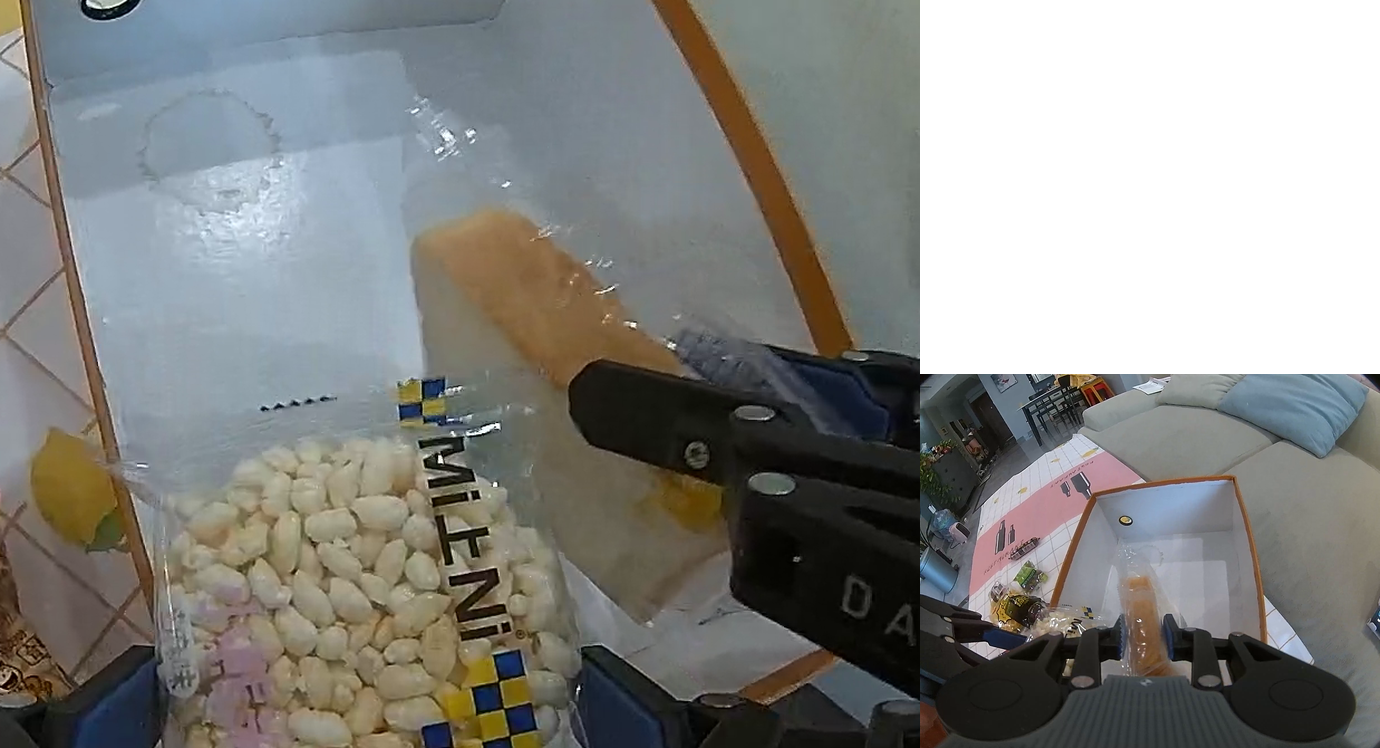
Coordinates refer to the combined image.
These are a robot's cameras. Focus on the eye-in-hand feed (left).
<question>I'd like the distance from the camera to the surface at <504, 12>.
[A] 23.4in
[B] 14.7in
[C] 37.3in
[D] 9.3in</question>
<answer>[B]</answer>
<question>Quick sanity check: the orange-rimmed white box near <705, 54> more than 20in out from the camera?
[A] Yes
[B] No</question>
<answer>[B]</answer>
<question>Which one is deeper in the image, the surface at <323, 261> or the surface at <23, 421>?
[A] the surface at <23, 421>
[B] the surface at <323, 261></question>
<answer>[B]</answer>
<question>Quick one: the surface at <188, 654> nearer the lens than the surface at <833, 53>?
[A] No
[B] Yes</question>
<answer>[B]</answer>
